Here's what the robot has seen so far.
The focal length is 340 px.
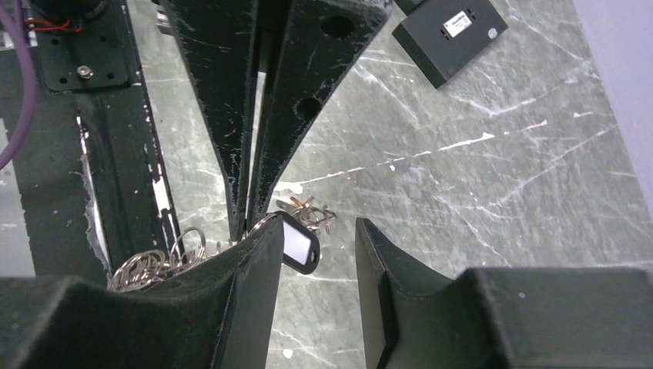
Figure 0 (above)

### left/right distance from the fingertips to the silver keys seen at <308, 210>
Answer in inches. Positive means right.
-0.9

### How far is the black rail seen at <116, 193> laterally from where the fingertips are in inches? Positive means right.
-8.1

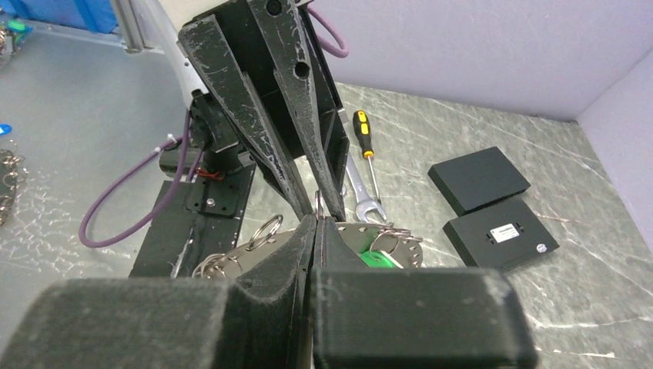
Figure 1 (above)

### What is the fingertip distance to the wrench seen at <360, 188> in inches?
16.1

